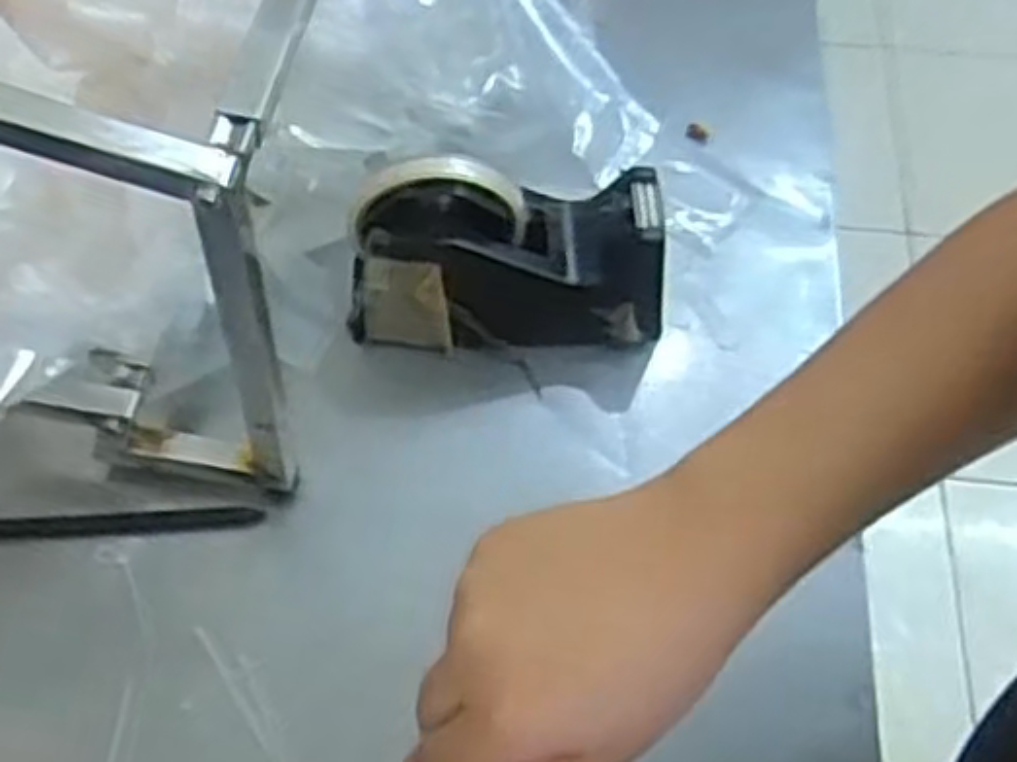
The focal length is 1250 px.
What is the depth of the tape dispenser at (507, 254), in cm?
63.6
